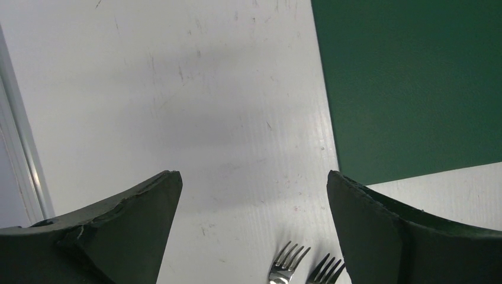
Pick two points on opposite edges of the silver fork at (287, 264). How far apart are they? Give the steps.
True size ≈ 2.3 cm
Edges: (276, 257), (295, 269)
Size in the image = sqrt((295 - 276)^2 + (269 - 257)^2) = 22 px
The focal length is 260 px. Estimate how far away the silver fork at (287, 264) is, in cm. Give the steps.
Depth = focal length * true size / size in the image = 260 * 2.3 / 22 = 27.2 cm
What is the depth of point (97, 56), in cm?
24.8
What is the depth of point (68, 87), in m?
0.255
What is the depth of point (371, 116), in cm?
23.6
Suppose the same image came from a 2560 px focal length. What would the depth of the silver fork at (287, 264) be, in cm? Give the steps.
Depth = focal length * true size / size in the image = 2560 * 2.3 / 22 = 267.6 cm
